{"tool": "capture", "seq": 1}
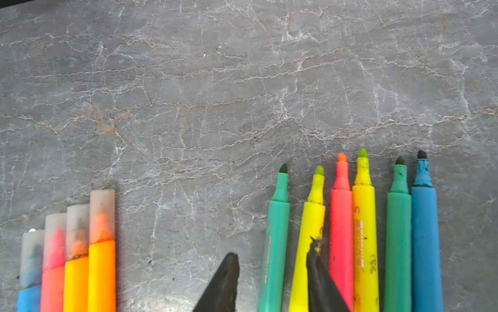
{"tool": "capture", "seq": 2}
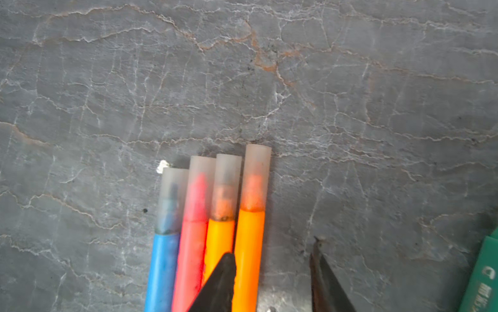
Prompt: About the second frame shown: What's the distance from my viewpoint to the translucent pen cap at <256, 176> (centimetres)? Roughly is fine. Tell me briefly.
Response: Maybe 13 centimetres.

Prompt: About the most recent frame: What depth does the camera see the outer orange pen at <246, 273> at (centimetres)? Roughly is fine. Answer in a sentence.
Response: It's 12 centimetres away.

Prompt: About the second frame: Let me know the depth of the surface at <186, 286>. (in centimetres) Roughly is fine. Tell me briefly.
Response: Around 13 centimetres.

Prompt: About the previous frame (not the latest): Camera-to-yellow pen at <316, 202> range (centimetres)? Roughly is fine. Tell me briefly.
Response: Estimated at 15 centimetres.

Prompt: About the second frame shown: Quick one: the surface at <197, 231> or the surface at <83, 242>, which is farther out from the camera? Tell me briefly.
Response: Farther: the surface at <83, 242>

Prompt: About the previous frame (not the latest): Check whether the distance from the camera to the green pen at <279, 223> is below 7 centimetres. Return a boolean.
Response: False

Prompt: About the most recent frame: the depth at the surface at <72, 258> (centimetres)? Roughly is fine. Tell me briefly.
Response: Somewhere near 16 centimetres.

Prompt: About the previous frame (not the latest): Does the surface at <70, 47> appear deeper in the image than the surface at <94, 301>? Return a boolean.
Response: True

